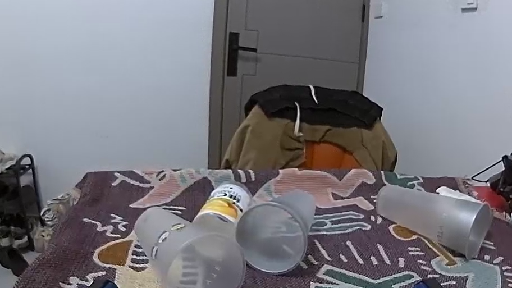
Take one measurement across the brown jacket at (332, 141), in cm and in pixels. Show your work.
True size: about 58.4 cm
Edge pixels: (233, 136), (393, 145)
Size in the image = sqrt((393 - 233)^2 + (145 - 136)^2) = 160 px
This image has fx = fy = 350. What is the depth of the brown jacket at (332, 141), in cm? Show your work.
Depth = focal length * true size / size in the image = 350 * 58.4 / 160 = 127.8 cm
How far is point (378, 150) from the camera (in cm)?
119.3
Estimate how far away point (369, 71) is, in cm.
187.3
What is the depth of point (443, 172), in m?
1.321
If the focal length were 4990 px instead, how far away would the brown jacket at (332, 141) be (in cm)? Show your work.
Depth = focal length * true size / size in the image = 4990 * 58.4 / 160 = 1821.3 cm
